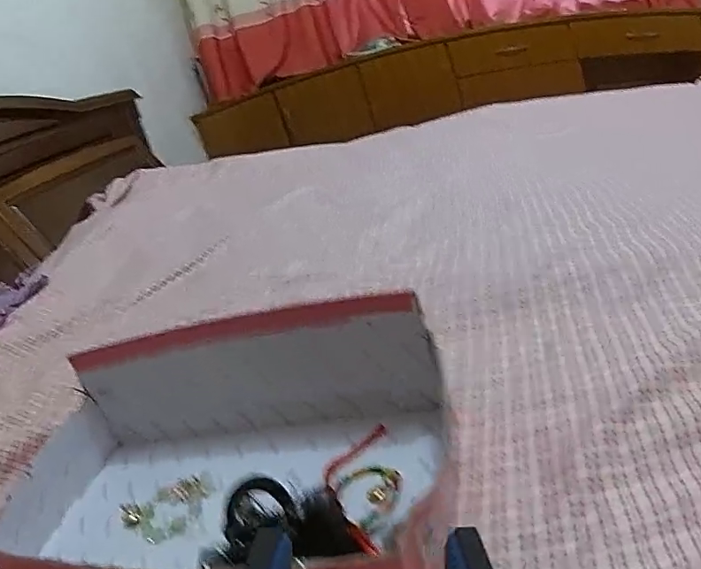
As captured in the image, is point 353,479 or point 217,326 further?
point 217,326

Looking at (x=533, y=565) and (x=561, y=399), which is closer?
(x=533, y=565)

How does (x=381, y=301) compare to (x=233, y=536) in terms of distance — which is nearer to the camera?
(x=233, y=536)

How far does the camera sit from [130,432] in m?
0.388

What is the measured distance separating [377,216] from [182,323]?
11.18 inches

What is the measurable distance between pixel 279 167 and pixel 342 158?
0.524 feet

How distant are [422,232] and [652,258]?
0.868 feet

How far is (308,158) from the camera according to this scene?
1239 mm

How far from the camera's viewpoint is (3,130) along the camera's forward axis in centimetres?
124.4

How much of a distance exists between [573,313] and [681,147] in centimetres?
47.0

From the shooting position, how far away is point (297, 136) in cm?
229.6

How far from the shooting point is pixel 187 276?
752 mm

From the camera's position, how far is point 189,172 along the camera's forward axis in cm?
135.8

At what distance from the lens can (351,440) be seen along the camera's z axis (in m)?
0.324

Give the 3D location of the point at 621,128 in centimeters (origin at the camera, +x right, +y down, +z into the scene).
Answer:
(43.3, -27.7, 79.3)

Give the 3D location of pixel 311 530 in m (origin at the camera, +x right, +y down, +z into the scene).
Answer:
(-0.017, 0.103, 0.213)

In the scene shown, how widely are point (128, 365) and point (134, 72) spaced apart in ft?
6.553

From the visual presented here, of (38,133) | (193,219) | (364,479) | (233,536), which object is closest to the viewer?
(233,536)

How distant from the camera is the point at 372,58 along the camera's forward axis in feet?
7.011

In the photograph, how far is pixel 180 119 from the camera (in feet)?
7.414

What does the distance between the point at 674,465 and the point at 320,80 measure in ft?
7.313

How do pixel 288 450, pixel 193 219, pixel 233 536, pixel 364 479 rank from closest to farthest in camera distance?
pixel 233 536
pixel 364 479
pixel 288 450
pixel 193 219

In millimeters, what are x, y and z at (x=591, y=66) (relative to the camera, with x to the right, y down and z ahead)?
(957, -945, 1966)
